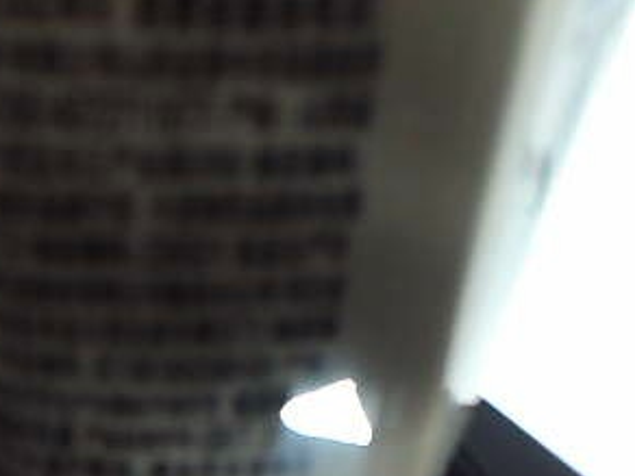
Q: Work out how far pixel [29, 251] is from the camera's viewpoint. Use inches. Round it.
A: about 2 inches
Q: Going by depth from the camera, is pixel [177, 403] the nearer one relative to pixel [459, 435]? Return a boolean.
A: true
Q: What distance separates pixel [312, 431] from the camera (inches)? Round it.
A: about 3 inches
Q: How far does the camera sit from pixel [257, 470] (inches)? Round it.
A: about 3 inches
